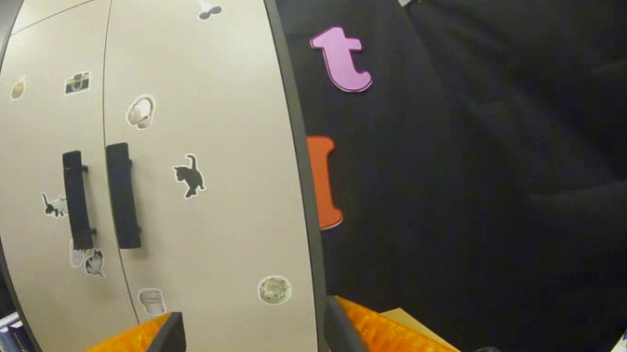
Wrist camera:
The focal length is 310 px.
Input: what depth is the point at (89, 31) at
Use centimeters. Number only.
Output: 31.6
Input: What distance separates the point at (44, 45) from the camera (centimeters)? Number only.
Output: 29.6
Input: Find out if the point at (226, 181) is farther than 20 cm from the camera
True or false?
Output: true
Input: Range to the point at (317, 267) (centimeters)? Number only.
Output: 38.2
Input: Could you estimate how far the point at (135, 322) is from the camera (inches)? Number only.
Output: 12.7
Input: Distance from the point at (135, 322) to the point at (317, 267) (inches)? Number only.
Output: 11.1
